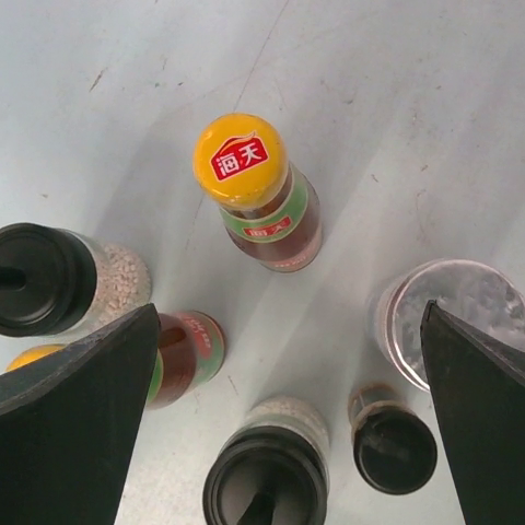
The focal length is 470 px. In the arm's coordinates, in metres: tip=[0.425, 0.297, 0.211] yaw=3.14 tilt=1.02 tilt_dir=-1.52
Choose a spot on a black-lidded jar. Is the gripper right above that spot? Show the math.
Black-lidded jar: pixel (51, 283)
Where the gripper would land: (313, 319)
Offset right in the picture ≈ -0.131 m
Offset up in the picture ≈ 0.018 m
Picture right, in the arm's axes = (cos(yaw), sin(yaw)) = (cos(3.14), sin(3.14)) = (-1.000, 0.002)
Picture up, in the arm's axes = (-sin(yaw), cos(yaw)) = (-0.002, -1.000)
Move = offset right * picture right + offset up * picture up = -0.131 * (-1.000, 0.002) + 0.018 * (-0.002, -1.000) = (0.131, -0.018) m
New position = tip + move = (0.425, 0.297) + (0.131, -0.018) = (0.556, 0.279) m
Length of the move = sqrt(0.131^2 + (-0.018)^2) = 0.132 m
Lined up (within 0.02 m)? 0.132 >= 0.02, so no
